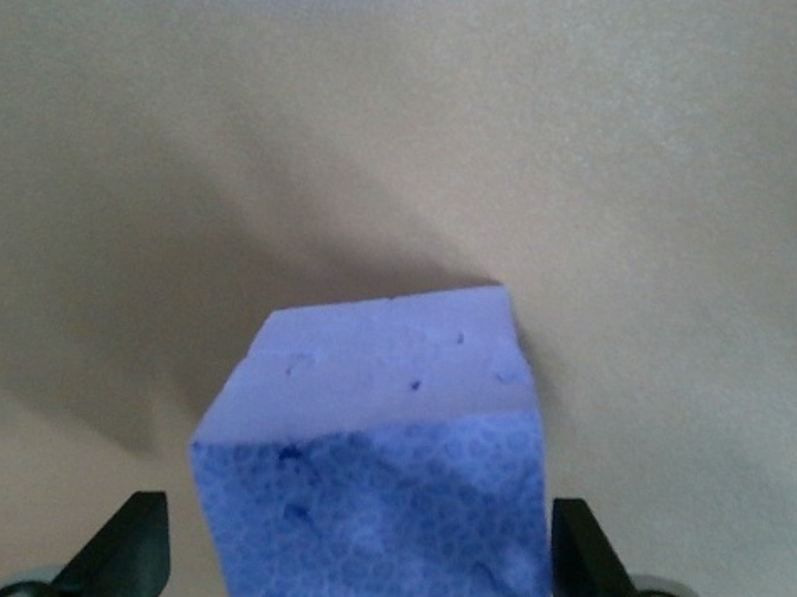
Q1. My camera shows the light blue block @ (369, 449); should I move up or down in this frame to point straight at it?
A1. It has to go up to point at the light blue block @ (369, 449).

